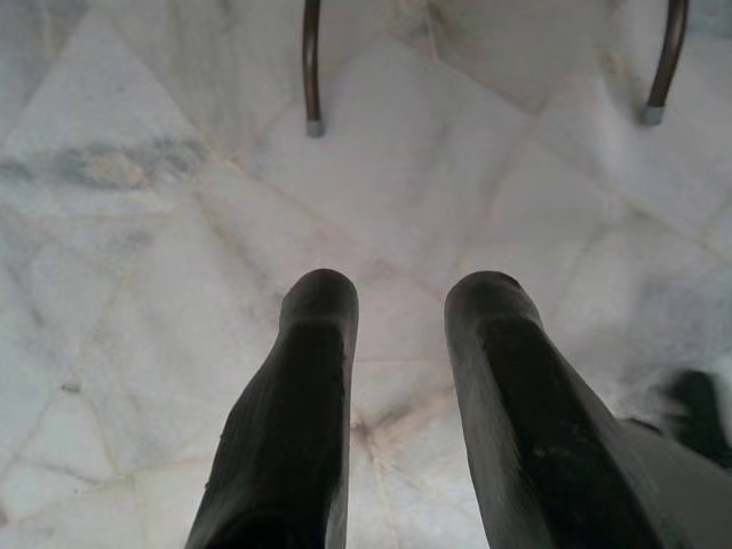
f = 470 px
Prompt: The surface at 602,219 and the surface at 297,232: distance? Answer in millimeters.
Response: They're about 410 millimeters apart.

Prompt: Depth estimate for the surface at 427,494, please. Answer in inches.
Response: I'd estimate 24.3 inches.

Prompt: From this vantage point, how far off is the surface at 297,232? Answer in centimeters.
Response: That's 65.9 centimeters.

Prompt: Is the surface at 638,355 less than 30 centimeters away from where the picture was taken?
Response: no

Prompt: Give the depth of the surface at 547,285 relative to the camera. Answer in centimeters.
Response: Depth: 61.2 centimeters.

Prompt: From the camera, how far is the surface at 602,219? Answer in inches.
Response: About 24.0 inches.

